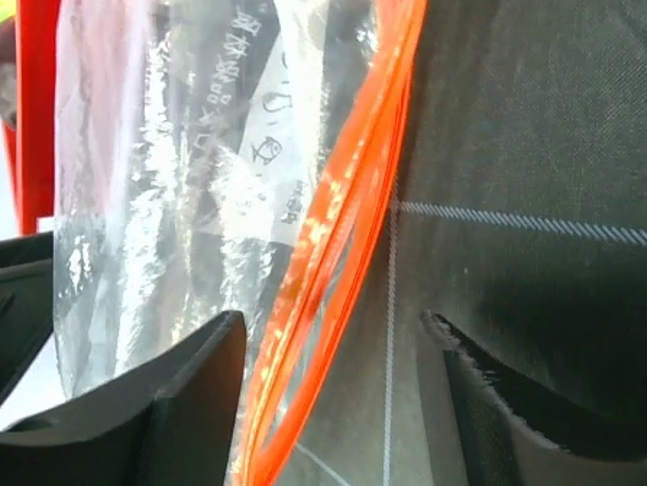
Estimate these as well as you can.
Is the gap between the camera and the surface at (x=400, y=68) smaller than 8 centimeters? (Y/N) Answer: N.
